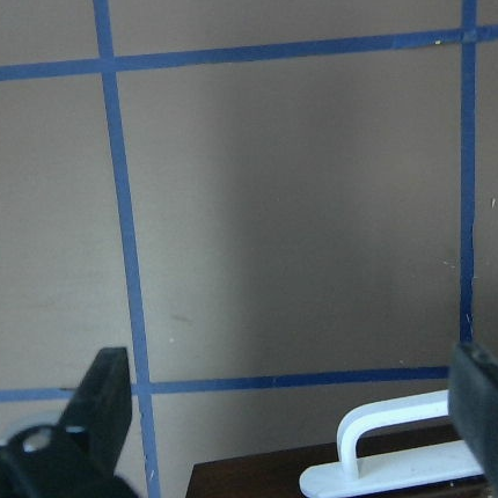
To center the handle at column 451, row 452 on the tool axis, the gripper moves 8.5 cm to the right and 9.7 cm down.
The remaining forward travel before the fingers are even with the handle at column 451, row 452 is 9.2 cm.
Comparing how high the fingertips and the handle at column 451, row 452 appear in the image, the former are higher.
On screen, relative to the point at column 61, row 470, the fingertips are higher.
